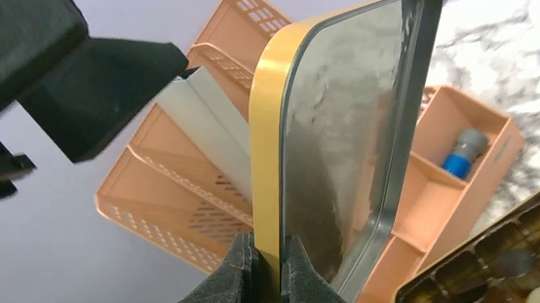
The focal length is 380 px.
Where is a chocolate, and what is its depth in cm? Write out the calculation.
Position in the image: (514, 262)
Opposite edges: (514, 249), (514, 277)
Size in pixels = 277 - 249 = 28 px
Real size ≈ 2.4 cm
Depth = focal length × real size / size in pixels = 380 × 2.4 / 28 = 32.6 cm
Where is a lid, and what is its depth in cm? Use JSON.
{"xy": [340, 77], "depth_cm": 15.9}
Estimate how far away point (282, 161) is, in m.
0.101
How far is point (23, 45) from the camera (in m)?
0.087
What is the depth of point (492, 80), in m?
0.475
